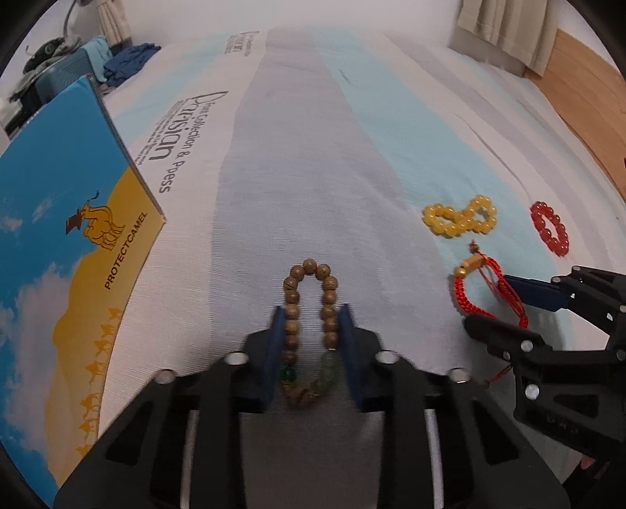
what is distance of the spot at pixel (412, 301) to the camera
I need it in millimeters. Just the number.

129

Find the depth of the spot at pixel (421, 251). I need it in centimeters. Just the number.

14.7

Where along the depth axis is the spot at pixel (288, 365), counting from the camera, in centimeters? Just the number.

10.8

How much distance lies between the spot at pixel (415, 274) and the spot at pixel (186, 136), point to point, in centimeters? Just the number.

27.1

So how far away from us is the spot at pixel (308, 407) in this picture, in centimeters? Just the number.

9.9

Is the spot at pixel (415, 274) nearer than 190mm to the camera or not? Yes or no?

Yes.

